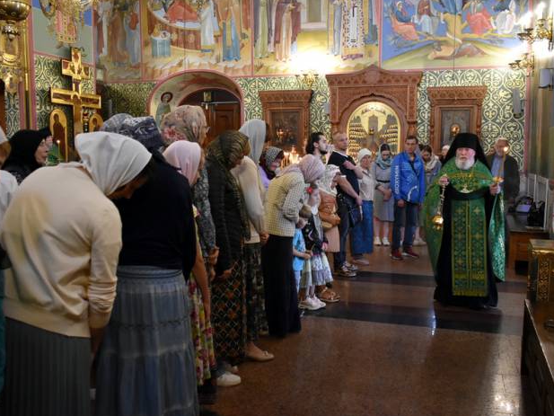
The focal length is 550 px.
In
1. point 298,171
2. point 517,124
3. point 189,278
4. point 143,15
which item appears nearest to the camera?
point 189,278

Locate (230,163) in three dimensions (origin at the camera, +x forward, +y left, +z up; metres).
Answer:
(3.65, 0.31, 0.29)

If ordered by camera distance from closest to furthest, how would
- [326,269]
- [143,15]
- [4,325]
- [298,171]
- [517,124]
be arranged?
[4,325]
[298,171]
[326,269]
[517,124]
[143,15]

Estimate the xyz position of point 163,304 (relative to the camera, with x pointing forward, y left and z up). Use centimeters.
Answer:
(244, 50, -43)

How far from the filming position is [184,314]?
2516mm

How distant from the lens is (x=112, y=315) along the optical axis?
2429 mm

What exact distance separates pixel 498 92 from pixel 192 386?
35.3ft

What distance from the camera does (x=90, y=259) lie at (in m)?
2.02

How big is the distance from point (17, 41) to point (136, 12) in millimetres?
5320

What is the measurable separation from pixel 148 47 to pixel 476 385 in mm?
11946

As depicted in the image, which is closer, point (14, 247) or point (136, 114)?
point (14, 247)

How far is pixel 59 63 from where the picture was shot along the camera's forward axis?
9488mm

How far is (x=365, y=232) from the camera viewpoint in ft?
26.0

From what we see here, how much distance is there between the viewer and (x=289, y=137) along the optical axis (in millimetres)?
12702

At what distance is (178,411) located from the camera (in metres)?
2.47

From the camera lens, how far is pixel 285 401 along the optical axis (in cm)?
360

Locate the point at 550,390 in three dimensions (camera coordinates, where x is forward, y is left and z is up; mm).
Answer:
(2591, -1299, -864)

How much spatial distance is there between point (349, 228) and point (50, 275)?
19.3 feet

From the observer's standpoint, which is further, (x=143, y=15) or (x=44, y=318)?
(x=143, y=15)

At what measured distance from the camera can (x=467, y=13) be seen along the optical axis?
1154 centimetres

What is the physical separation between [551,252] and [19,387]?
11.4ft

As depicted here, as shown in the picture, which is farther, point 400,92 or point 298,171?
point 400,92

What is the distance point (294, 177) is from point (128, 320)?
2.45 metres
